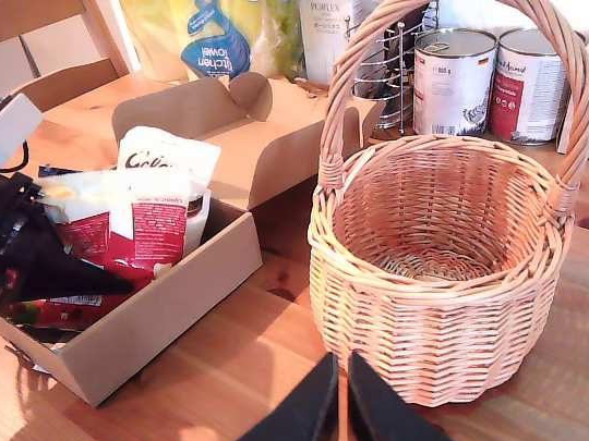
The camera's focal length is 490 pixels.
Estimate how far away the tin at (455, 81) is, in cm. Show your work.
Physical size ≈ 9.3 cm
Opposite edges: (415, 80), (490, 82)
Size in the image = √((490 − 415)² + (82 − 80)²) = 75 px
Distance = focal length × physical size ÷ size in the image = 490 × 9.3 ÷ 75 = 60.8 cm
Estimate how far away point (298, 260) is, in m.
0.506
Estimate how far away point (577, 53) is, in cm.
27.0
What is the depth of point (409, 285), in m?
0.294
